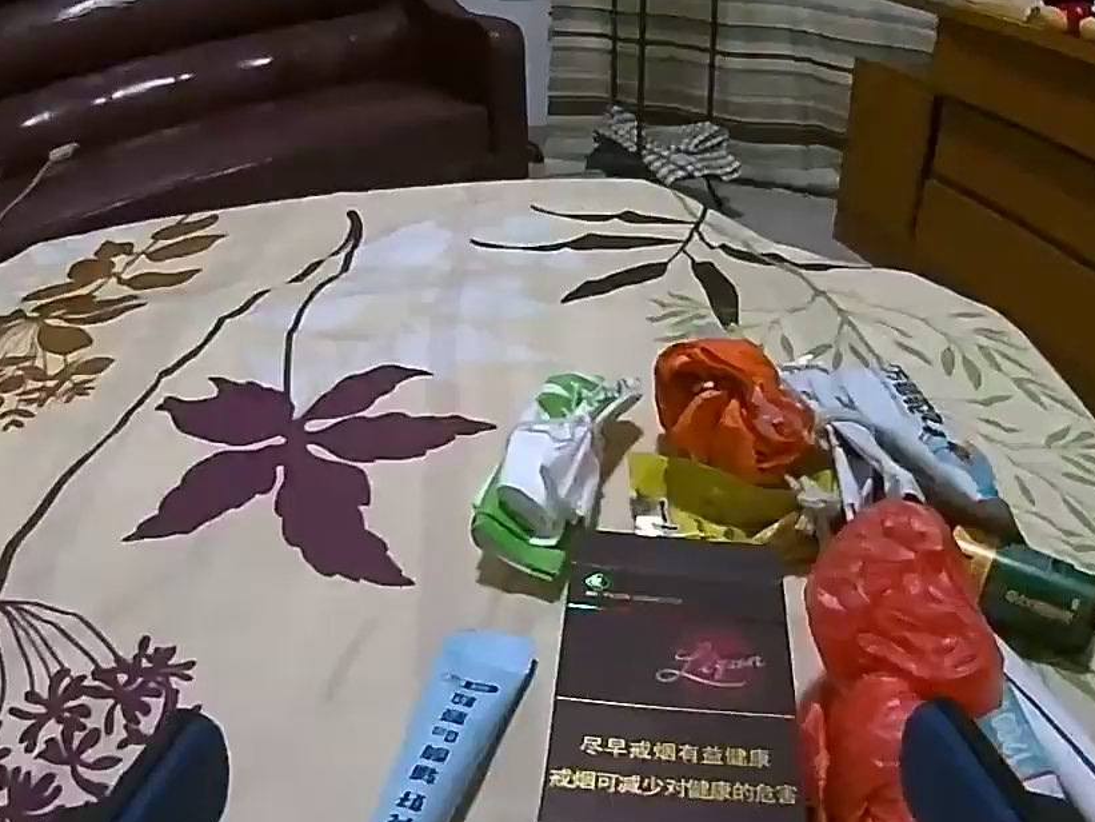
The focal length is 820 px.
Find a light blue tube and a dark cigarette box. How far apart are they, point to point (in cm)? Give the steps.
Light blue tube: at (438, 779), depth ≈ 16.6 cm
Dark cigarette box: at (667, 706), depth ≈ 17.2 cm
Offset across the image ≈ 5.1 cm
Depth offset = 17.2 - 16.6 = 0.6 cm
Total distance = sqrt(offset across the image^2 + depth offset^2) = sqrt(5.1^2 + 0.6^2) = 5.1 cm
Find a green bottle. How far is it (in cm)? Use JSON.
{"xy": [1044, 593], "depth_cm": 19.8}
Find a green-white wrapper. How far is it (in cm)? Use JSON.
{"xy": [551, 459], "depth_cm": 23.3}
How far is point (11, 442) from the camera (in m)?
0.28
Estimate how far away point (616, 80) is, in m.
2.09
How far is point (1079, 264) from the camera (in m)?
1.23
